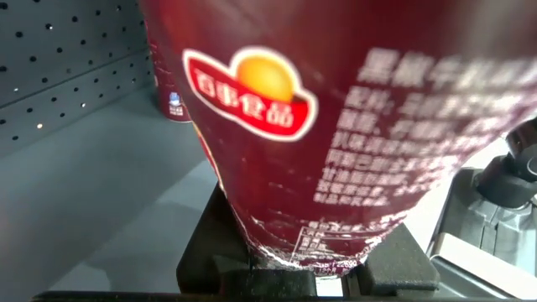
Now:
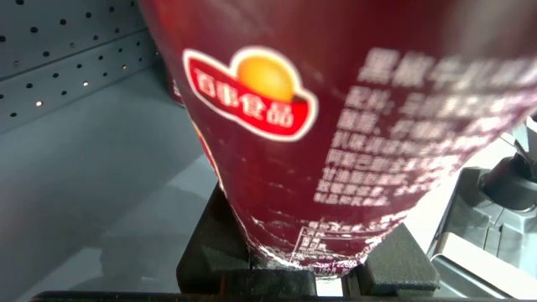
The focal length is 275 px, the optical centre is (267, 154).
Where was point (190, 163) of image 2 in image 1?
[184, 176]
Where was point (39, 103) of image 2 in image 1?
[39, 126]
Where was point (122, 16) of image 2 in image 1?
[115, 41]
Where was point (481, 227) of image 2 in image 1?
[476, 227]
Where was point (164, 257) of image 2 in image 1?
[159, 268]
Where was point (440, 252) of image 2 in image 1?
[438, 253]
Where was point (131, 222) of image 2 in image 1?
[127, 236]
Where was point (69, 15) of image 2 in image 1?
[64, 43]
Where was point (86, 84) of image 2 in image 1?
[83, 105]
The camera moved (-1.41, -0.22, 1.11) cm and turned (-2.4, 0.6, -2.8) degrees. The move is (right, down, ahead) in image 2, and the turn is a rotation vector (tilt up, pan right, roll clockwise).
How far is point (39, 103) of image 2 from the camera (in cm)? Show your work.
Same point in image 1: (39, 126)
Lens distortion: small
Corrected for the turn = (39, 126) rotated by (2.4, -0.6, 2.8) degrees = (35, 103)
Disparity in x = 35 - 39 = -4 px, too small to triangulate
Depth ≈ 27.2 cm
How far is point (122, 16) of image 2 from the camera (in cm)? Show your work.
Same point in image 1: (115, 41)
Lens distortion: small
Corrected for the turn = (115, 41) rotated by (2.4, -0.6, 2.8) degrees = (114, 19)
Disparity in x = 114 - 122 = -8 px, too small to triangulate
Depth ≈ 29.2 cm
